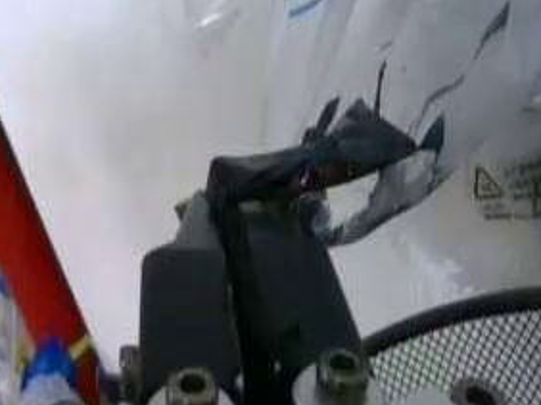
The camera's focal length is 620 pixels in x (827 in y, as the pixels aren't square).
Input: Depth of pixel column 2, row 0 from the viewer?
Output: about 746 millimetres
Input: From pixel column 139, row 39, how far is pixel column 2, row 0?
Output: about 238 millimetres
Input: Quick sanity check: pixel column 100, row 196 more than 1700 millimetres out from the camera? Return a boolean.
Output: false
Input: Along the viewing direction, how far away is pixel column 177, row 173?
Output: about 682 millimetres
Input: Depth reading at pixel column 259, row 50?
Output: about 559 millimetres
Input: Estimate the camera's range to pixel column 154, row 212.
Output: about 730 millimetres
